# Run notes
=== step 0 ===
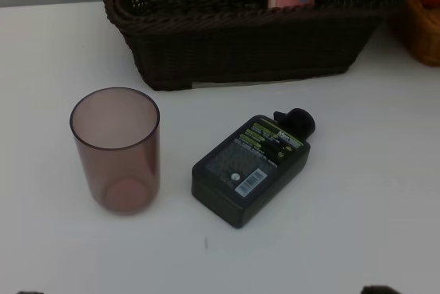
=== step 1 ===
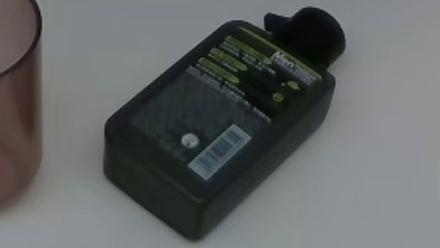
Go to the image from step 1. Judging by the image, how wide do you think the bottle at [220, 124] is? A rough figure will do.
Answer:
About 68 mm.
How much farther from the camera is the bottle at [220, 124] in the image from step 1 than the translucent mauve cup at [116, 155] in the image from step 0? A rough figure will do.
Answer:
70 mm.
